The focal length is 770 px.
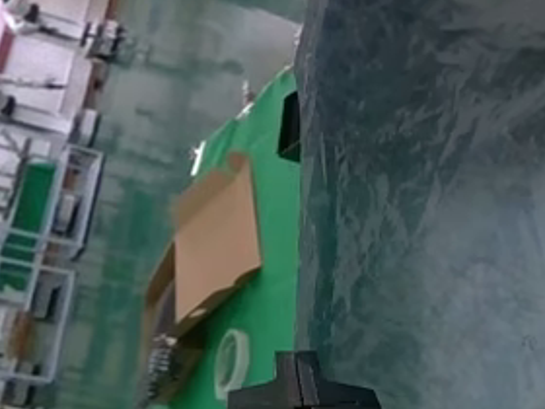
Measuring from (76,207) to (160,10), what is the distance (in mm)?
1956

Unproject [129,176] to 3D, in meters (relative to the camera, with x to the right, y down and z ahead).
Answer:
(-1.109, -0.225, 5.952)

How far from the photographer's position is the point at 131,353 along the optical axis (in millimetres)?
4649

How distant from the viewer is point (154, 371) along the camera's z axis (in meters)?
1.30

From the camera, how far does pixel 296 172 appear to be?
1086 millimetres

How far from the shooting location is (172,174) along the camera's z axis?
481.6 centimetres

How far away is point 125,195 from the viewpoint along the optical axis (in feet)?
19.38

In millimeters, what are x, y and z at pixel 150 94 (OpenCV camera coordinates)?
(-970, -878, 6043)

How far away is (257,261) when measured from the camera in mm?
1122

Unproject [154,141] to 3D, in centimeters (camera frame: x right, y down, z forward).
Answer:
(-84.6, -45.9, 548.8)

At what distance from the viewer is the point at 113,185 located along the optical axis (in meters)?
6.42

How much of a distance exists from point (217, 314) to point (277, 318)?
8.76 inches

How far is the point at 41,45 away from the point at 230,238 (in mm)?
7743

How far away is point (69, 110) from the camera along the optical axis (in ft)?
26.17

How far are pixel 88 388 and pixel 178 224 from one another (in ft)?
14.19

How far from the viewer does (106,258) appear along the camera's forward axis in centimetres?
599.5
